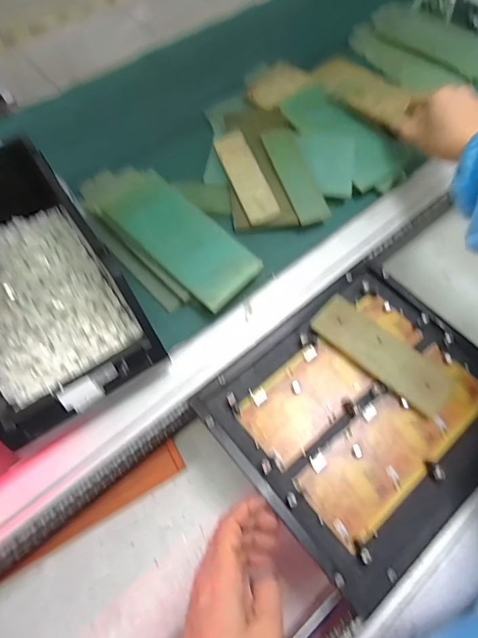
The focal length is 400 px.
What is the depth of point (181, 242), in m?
0.441
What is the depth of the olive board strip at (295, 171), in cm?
51.1
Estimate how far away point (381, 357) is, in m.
0.415
